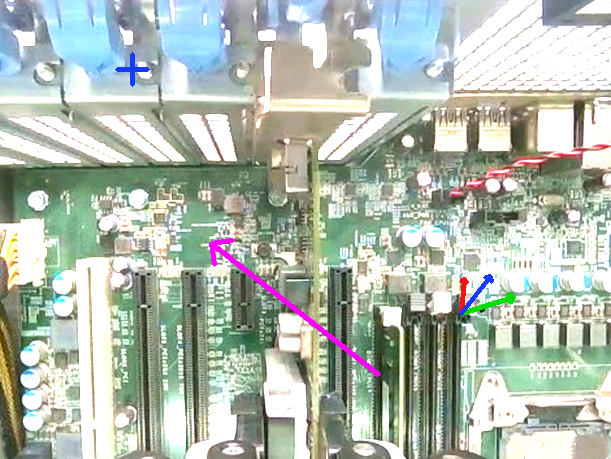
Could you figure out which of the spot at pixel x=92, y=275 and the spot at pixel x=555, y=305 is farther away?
spot at pixel x=555, y=305

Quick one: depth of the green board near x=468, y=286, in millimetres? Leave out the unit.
225

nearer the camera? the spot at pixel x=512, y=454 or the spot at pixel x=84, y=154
spot at pixel x=84, y=154

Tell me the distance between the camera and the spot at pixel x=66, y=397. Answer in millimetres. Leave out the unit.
206

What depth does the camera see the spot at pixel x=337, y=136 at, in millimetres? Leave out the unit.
157

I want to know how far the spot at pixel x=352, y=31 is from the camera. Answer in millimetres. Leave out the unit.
108

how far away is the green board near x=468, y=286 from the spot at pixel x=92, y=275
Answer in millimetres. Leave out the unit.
157

